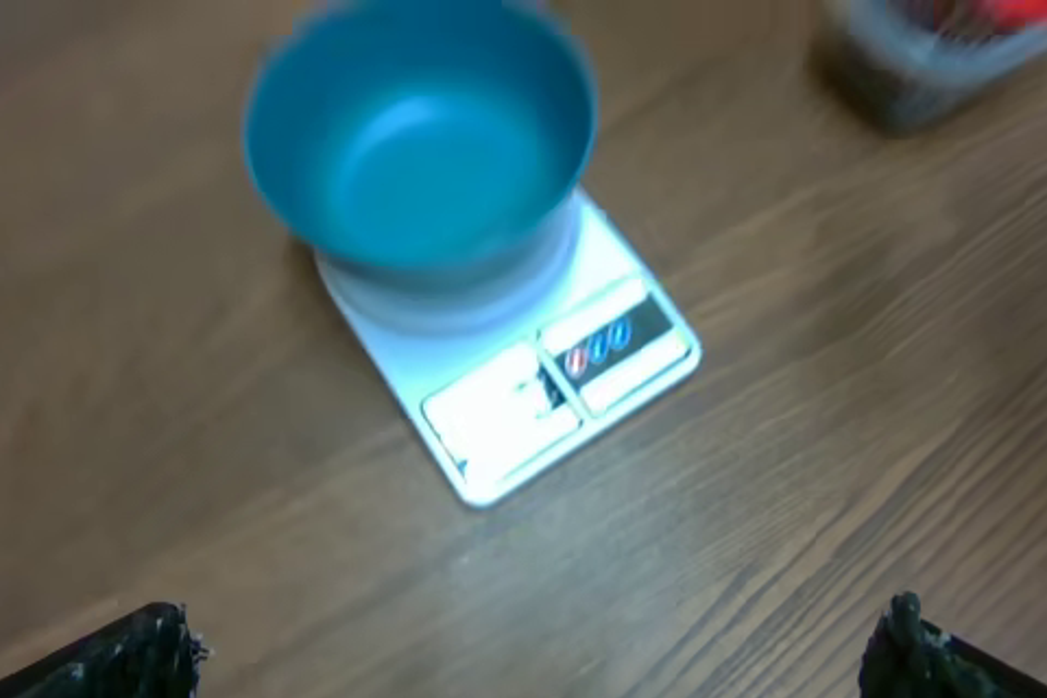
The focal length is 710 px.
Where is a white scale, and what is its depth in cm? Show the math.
Pixel: (520, 360)
Edge pixels: (393, 390), (625, 242)
Size in pixels = sqrt((625 - 393)^2 + (390 - 242)^2) = 275 px
Real size ≈ 15.3 cm
Distance from the camera = focal length * real size / size in pixels = 710 * 15.3 / 275 = 39.5 cm
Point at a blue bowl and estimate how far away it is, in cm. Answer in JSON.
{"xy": [422, 107], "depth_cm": 40.6}
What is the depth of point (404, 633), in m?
0.35
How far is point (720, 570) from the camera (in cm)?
36.0
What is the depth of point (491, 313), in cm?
37.2
